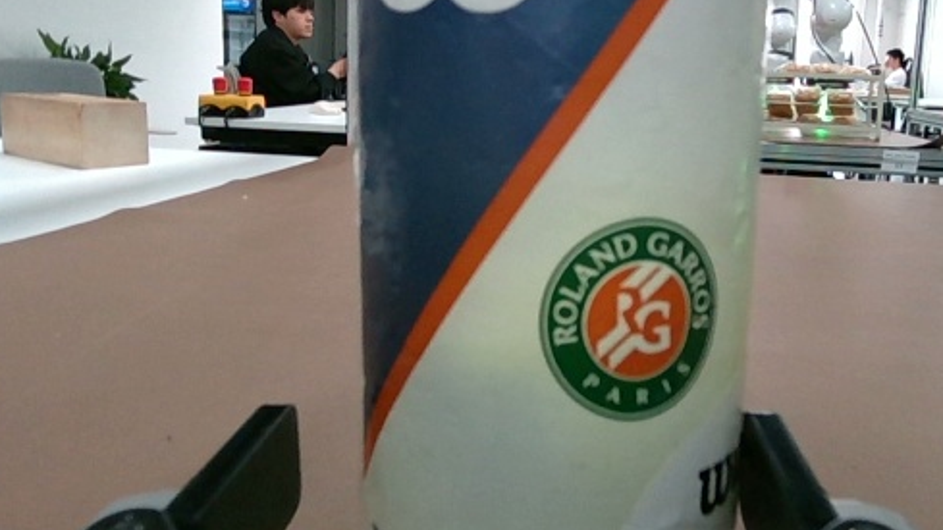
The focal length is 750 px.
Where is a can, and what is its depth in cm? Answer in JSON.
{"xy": [562, 162], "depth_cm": 10.4}
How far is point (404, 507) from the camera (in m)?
0.119
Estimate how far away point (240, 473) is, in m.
0.124
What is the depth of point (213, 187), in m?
0.899
